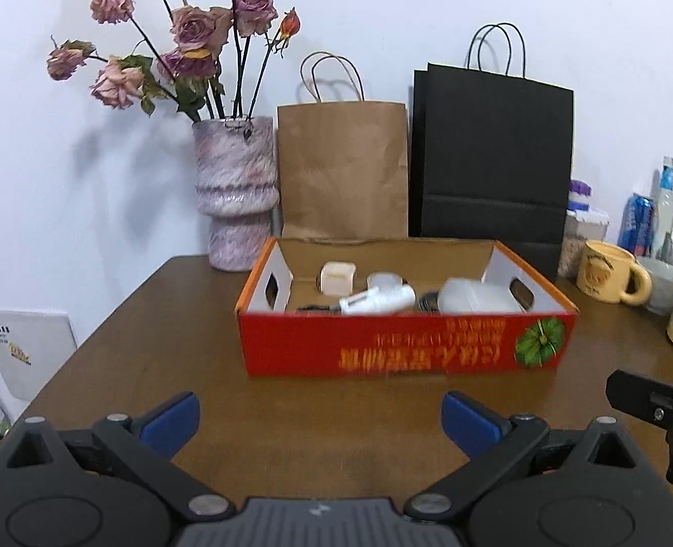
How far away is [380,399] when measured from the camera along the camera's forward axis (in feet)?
1.040

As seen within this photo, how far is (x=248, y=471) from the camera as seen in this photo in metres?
0.238

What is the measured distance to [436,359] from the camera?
33.5cm

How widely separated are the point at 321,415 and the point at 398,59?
0.562 meters

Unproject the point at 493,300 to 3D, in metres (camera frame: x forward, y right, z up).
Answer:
(0.374, 0.164, -0.026)

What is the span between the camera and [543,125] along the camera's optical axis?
494 millimetres

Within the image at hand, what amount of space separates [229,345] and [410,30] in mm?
569

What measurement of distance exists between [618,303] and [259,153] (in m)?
0.617

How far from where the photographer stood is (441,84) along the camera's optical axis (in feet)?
1.599

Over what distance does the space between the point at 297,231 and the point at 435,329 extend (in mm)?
356

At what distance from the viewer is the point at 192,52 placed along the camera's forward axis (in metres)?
0.381

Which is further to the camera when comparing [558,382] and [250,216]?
[250,216]

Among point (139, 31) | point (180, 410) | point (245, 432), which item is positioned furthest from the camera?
point (139, 31)

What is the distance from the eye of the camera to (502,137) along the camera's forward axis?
1.665ft

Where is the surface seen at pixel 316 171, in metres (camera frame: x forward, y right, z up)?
(0.585, -0.031, 0.161)

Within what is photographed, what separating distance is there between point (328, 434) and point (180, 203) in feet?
1.783

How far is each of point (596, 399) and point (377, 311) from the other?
0.885 ft

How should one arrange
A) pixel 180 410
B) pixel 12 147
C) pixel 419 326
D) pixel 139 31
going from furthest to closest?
pixel 12 147
pixel 139 31
pixel 419 326
pixel 180 410

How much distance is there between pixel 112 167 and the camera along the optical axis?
634mm

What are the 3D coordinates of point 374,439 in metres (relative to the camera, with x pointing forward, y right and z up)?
(0.272, 0.031, -0.127)

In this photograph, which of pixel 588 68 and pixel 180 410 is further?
pixel 588 68

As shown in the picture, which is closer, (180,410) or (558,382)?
(180,410)

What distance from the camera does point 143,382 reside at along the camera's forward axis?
1.060 feet
